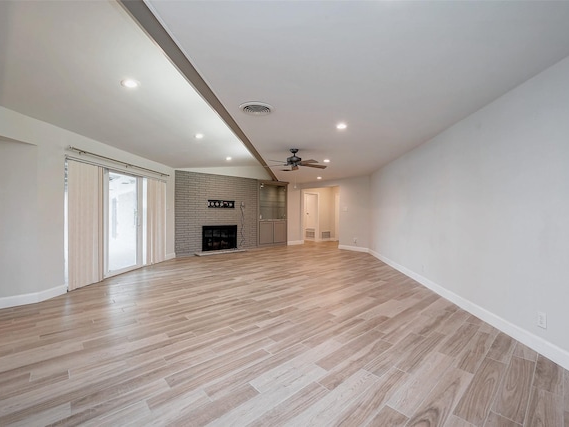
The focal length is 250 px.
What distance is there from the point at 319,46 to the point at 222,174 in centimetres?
660

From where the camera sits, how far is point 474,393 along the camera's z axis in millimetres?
1670

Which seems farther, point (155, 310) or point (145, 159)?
point (145, 159)

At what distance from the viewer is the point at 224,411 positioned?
5.12 feet

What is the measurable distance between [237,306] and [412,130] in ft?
11.4

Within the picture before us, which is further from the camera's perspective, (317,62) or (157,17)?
(317,62)

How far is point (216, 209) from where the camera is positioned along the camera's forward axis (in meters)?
7.98

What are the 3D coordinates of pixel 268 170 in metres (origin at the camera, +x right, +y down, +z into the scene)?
(-0.48, -1.35, 7.96)

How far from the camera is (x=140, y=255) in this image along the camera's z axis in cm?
582

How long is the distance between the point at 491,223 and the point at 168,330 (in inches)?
144

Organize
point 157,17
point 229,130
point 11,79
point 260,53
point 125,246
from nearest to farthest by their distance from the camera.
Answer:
point 157,17 < point 260,53 < point 11,79 < point 229,130 < point 125,246

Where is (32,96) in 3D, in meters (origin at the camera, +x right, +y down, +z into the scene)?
(-2.70, -1.26, 2.83)

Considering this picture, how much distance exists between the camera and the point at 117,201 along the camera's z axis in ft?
17.6

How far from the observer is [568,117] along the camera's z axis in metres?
1.96

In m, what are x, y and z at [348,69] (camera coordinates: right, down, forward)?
(0.54, -1.21, 2.11)

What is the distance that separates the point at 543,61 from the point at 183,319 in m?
4.19

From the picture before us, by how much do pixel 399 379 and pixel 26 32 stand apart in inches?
143

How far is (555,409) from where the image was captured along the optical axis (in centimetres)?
152

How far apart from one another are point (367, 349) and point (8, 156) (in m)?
4.83

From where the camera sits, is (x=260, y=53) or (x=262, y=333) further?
(x=262, y=333)

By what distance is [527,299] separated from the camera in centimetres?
228

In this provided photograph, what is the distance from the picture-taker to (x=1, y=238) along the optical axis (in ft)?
11.0

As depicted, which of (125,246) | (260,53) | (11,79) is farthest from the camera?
(125,246)
